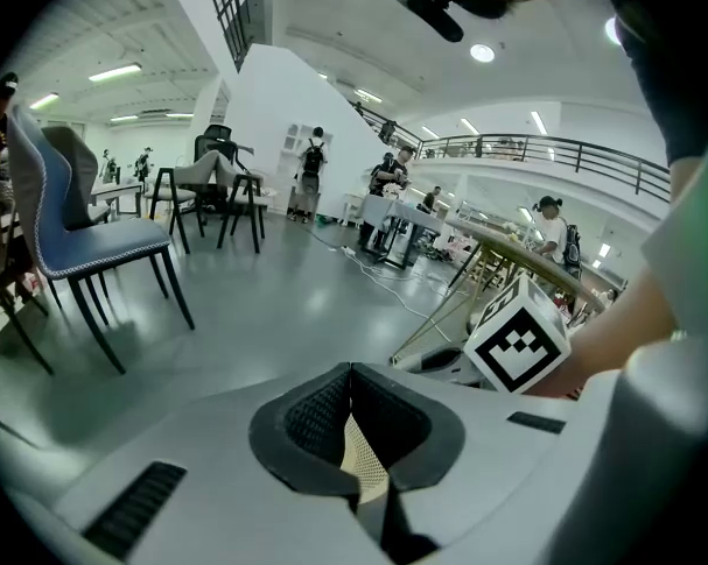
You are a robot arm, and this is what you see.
### Range to the surface at (342, 352) (metres)? Number only.
0.822

### Say the depth of the surface at (495, 372). Use metres. Number only.
0.113

### Report the depth value at the surface at (395, 334). Use metres. Number only.
1.076

### The surface at (493, 362) — depth (metres)? Number only.
0.114

